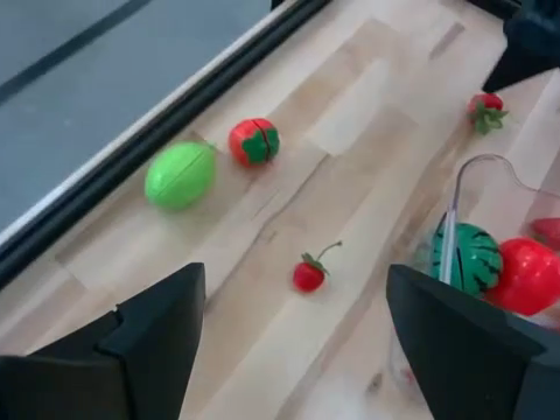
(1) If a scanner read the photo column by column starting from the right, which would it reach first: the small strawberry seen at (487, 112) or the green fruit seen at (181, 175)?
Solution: the small strawberry
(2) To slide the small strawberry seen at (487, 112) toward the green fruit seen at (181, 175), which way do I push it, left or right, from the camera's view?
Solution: left
